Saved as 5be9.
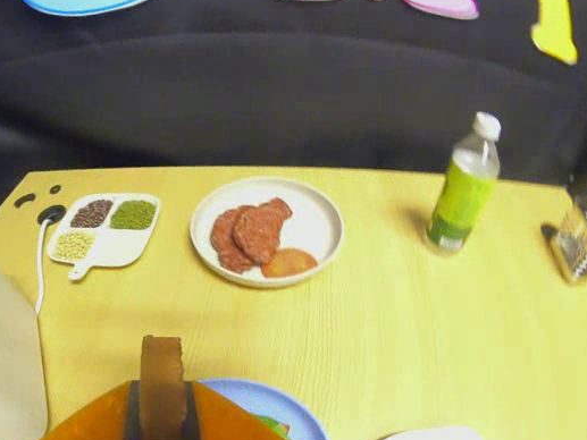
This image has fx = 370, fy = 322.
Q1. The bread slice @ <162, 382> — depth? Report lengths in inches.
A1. About 4.5 inches from the camera.

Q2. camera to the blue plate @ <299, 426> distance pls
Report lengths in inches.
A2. The depth is 11.5 inches.

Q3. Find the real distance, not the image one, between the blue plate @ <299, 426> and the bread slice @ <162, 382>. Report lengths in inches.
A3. It's about 9.4 inches.

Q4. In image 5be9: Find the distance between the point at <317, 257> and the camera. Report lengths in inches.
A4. It's 18.7 inches away.

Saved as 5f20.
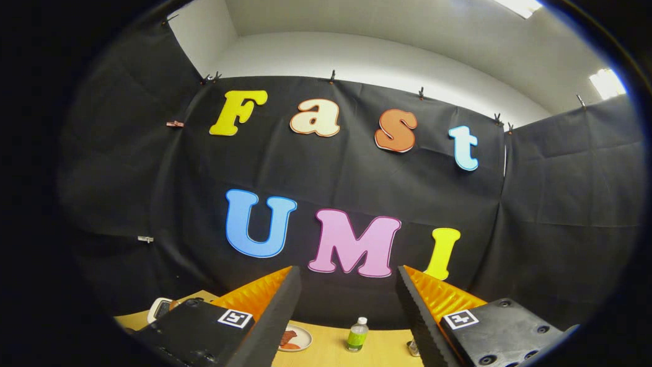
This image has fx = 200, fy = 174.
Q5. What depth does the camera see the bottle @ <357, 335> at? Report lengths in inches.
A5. Roughly 17.8 inches from the viewpoint.

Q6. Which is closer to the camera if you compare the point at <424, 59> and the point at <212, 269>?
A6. Closer: the point at <212, 269>

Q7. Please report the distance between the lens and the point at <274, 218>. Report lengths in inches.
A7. It's about 32.1 inches away.

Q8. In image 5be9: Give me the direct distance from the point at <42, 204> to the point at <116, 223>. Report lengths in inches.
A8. Best guess: 7.9 inches.

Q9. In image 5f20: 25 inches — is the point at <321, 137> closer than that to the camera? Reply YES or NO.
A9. NO

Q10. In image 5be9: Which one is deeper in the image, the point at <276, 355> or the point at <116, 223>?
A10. The farther one is the point at <116, 223>.

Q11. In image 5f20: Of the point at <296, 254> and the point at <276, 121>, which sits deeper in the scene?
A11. the point at <276, 121>

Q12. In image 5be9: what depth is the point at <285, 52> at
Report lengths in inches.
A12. Close to 20.9 inches.

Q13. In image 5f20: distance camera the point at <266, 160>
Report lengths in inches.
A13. It's roughly 34.8 inches from the lens.

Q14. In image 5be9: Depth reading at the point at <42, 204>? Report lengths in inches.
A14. The depth is 22.0 inches.

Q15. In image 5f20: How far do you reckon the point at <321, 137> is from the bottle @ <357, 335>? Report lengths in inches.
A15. ~35.2 inches

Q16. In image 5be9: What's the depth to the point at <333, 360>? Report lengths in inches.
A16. 14.6 inches from the camera.

